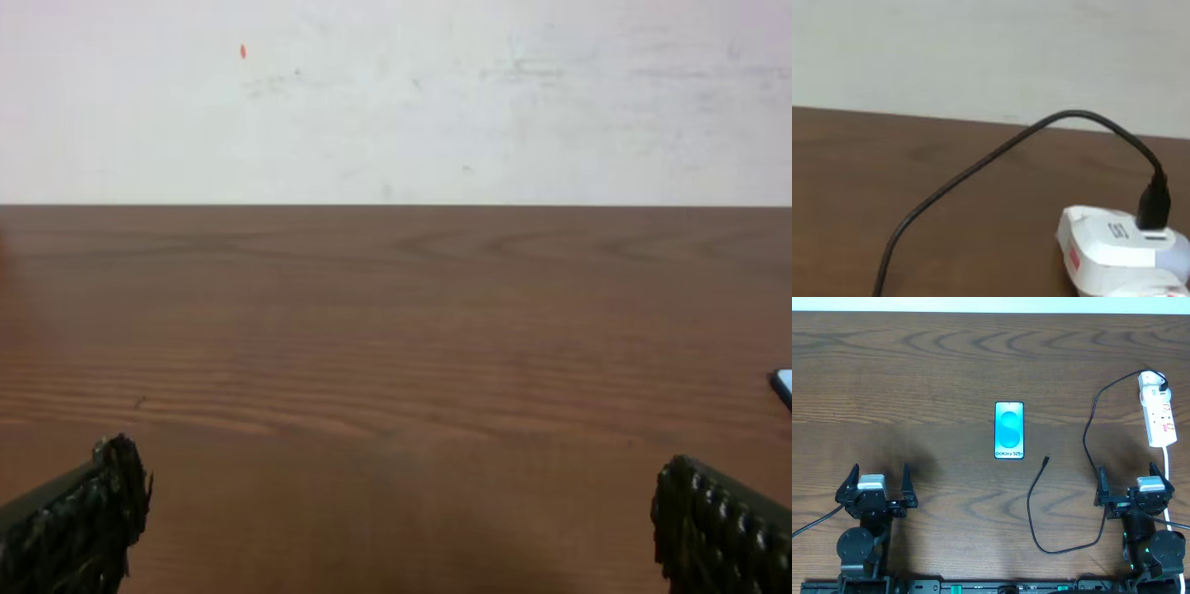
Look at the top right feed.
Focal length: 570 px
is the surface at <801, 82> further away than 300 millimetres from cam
yes

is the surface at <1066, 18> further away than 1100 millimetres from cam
no

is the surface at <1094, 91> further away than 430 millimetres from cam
yes

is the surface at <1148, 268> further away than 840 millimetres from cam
no

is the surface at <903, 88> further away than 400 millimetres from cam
yes

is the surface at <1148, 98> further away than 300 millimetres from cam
yes

